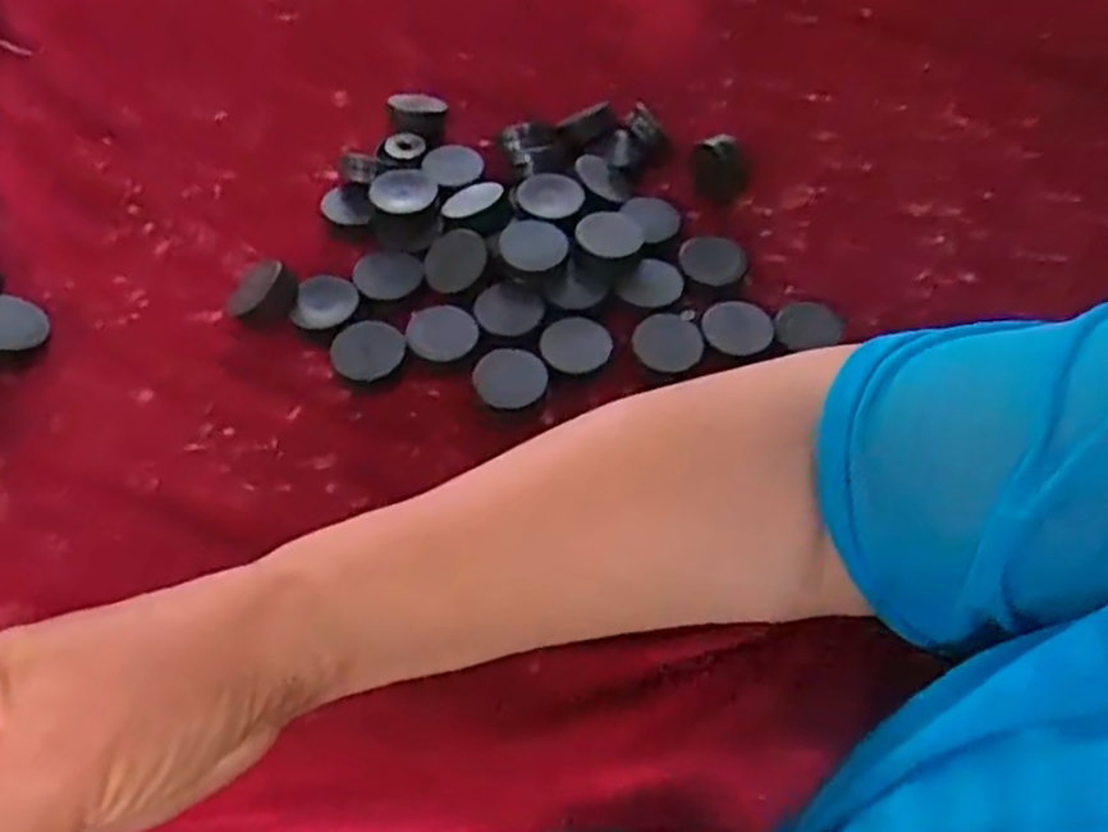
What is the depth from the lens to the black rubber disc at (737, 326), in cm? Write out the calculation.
Edges: (701, 329), (774, 329)
Real span across the view ≈ 3.4 cm
Span in pixels = 774 − 701 = 73 px
Focal length ≈ 900 px
Depth = focal length × real span / span in pixels = 900 × 3.4 / 73 = 41.9 cm
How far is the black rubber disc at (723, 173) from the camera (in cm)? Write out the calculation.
Edges: (720, 133), (720, 205)
Real span across the view ≈ 3.8 cm
Span in pixels = 205 − 133 = 72 px
Depth = focal length × real span / span in pixels = 900 × 3.8 / 72 = 47.5 cm
